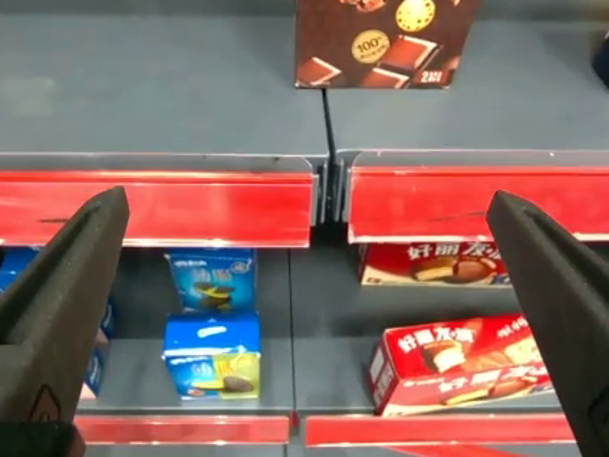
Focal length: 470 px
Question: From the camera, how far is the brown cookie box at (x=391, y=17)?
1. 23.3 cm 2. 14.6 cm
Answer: 1

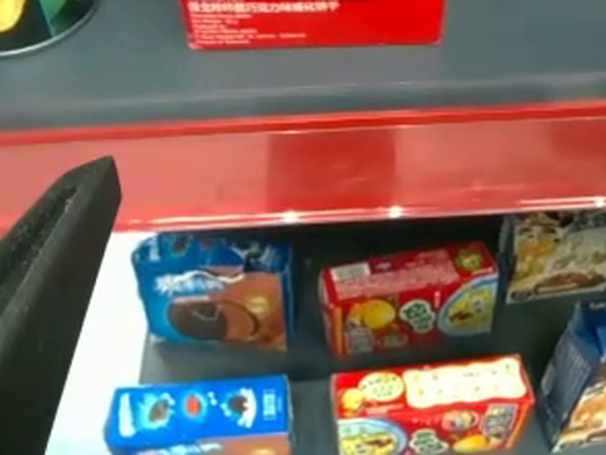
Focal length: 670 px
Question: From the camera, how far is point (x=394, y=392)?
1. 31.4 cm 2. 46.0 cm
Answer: 2

